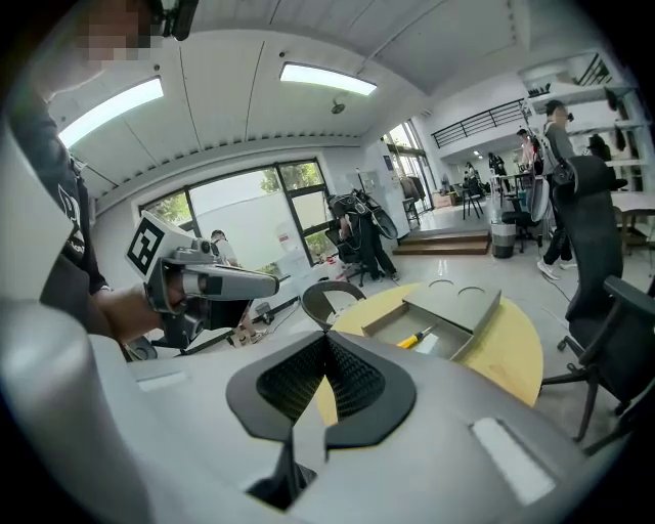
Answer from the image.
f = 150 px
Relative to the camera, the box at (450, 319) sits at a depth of 302 millimetres.
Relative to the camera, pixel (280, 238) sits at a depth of 2355 millimetres.
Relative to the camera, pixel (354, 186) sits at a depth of 2679 millimetres.
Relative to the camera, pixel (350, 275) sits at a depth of 2711 millimetres.
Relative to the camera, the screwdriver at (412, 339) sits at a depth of 338 millimetres.
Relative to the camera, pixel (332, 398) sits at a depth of 280 millimetres.
